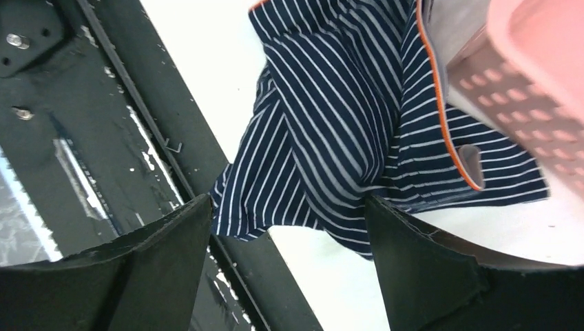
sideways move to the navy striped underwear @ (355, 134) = 3.5 centimetres to the right
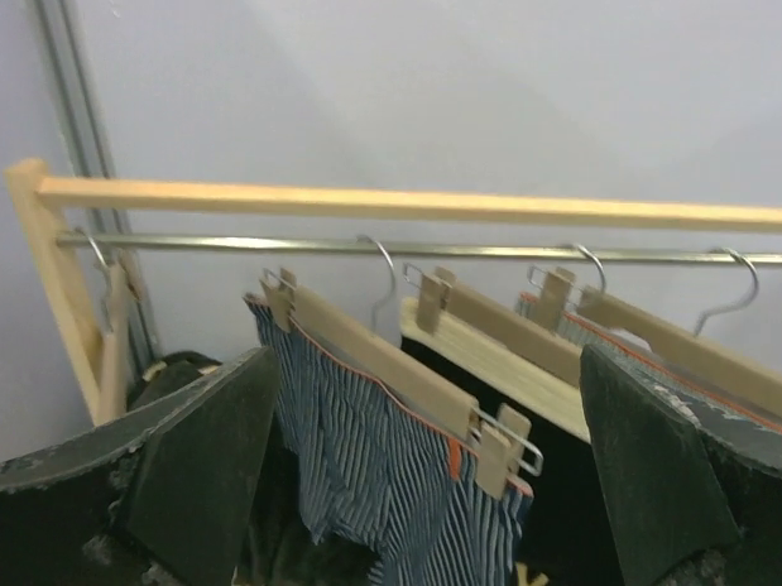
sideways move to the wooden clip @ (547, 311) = 10.3 centimetres to the right
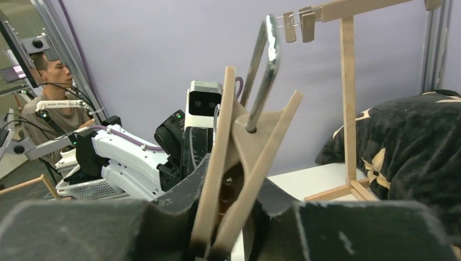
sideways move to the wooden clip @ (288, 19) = 11.7 centimetres to the right
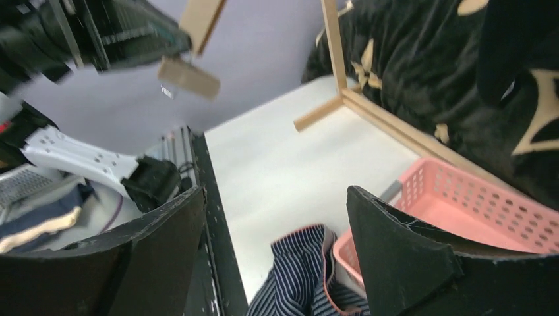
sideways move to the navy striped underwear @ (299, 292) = 2.9 centimetres to the right
